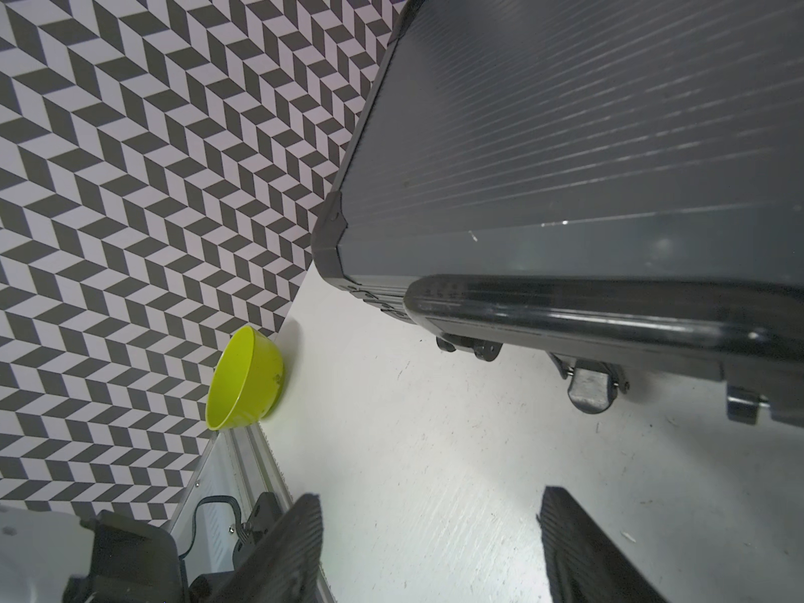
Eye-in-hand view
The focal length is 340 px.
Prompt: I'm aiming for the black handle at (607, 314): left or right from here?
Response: right

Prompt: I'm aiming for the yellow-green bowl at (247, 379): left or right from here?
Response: left

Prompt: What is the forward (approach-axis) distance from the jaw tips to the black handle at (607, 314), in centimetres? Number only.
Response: 1.0

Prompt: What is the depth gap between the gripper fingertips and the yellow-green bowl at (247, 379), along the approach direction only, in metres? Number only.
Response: 0.225

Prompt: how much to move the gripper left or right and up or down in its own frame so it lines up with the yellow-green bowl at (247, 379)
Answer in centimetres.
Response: left by 16.2, down by 13.3

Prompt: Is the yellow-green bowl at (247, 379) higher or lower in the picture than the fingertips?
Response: higher

